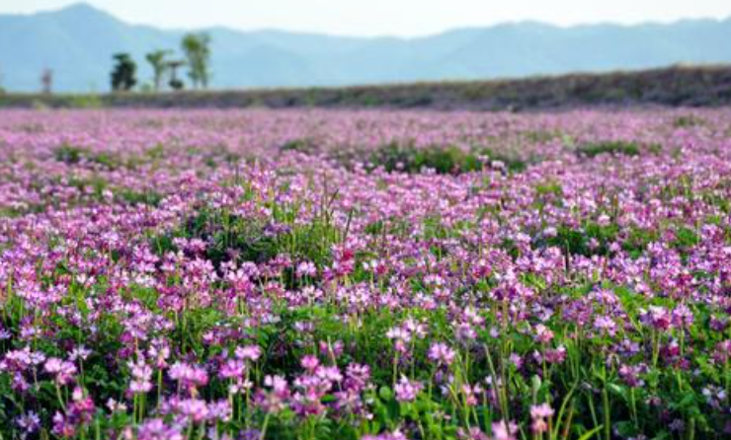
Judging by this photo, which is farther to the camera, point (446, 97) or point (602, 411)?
point (446, 97)

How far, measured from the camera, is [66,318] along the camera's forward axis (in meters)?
4.50

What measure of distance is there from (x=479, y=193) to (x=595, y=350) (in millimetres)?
4568

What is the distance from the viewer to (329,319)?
13.9 feet

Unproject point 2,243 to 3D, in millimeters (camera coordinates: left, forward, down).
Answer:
(3188, 6953, 204)

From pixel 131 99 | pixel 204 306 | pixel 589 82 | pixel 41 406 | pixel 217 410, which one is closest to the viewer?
pixel 217 410

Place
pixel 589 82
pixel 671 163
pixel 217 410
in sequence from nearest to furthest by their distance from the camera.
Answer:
pixel 217 410 < pixel 671 163 < pixel 589 82

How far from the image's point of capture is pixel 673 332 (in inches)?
160

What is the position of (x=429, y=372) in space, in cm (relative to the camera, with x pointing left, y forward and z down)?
(-32, 393, 76)

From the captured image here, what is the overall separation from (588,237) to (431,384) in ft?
11.6

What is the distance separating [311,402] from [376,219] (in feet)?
13.8

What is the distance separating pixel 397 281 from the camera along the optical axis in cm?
516

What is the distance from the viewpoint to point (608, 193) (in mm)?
8000

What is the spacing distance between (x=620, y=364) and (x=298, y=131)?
52.1ft

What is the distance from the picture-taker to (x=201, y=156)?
14164mm

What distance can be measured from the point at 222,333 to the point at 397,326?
36.0 inches

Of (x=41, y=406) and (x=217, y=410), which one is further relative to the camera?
(x=41, y=406)

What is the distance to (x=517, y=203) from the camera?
798cm

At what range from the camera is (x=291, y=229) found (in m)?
6.16

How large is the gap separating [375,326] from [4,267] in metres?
2.69

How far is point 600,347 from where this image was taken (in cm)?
395

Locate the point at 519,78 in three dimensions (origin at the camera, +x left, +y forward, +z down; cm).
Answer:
(-866, 4466, -799)

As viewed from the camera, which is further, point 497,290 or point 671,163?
point 671,163
